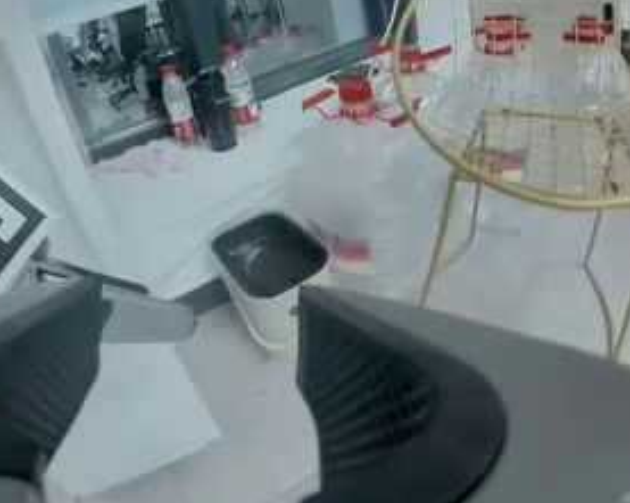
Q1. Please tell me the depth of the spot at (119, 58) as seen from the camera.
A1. 0.759 meters

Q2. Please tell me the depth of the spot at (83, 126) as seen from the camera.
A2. 0.800 meters

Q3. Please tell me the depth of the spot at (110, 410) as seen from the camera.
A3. 0.630 meters

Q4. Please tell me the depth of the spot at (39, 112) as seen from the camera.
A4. 0.226 meters

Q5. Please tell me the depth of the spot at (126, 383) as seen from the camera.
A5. 0.630 meters

